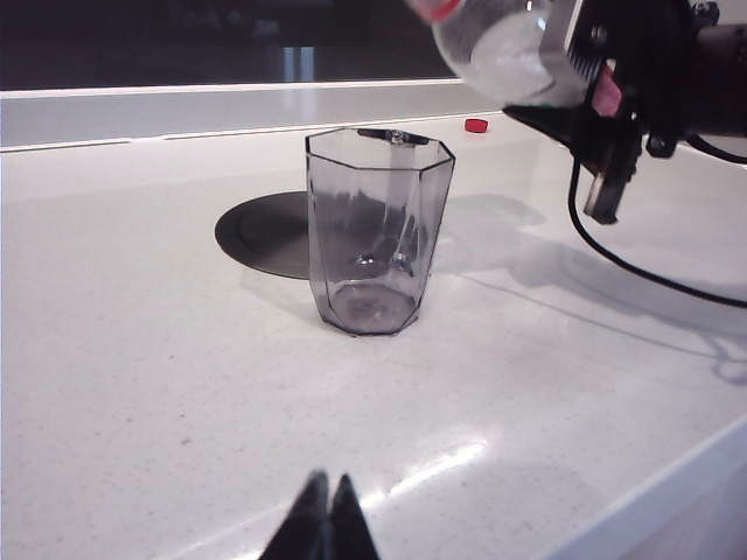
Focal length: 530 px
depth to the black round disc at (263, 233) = 41 cm.
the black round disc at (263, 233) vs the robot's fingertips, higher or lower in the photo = Higher.
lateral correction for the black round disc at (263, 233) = Left.
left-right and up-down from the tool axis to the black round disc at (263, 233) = 9 cm to the left, 9 cm down.
